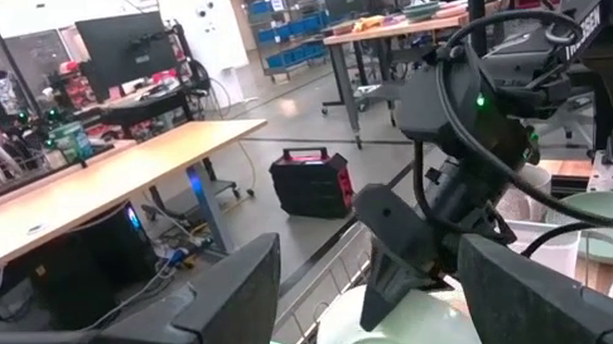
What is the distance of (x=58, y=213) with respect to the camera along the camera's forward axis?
1688mm

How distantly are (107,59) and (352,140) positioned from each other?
1981 mm

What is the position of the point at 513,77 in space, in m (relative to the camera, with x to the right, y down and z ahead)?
(0.169, -0.077, 0.322)

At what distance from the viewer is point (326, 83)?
546.7 centimetres

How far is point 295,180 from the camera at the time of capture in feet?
8.62

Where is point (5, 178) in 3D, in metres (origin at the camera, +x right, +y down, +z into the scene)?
(-1.550, 0.034, 2.202)

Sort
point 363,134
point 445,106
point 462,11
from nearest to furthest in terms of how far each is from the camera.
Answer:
point 445,106 → point 462,11 → point 363,134

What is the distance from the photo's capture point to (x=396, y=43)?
357.4 centimetres

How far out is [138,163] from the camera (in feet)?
6.91

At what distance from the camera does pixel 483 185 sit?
31.1 centimetres

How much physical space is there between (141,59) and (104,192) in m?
1.38

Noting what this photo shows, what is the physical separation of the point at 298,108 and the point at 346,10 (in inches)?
53.56

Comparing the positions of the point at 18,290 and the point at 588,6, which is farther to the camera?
the point at 18,290

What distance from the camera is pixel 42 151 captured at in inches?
94.04

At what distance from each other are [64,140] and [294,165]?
1.26 meters

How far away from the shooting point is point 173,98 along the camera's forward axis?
2895mm

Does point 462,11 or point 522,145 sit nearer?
point 522,145

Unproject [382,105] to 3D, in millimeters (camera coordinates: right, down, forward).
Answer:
(806, -700, 4258)

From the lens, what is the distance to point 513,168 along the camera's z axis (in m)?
0.32

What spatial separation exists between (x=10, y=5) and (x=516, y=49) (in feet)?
14.40

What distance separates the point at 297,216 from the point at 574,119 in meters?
2.08

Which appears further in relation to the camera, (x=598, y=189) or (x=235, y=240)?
(x=235, y=240)

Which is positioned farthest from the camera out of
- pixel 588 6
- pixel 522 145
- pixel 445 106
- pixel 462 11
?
pixel 462 11
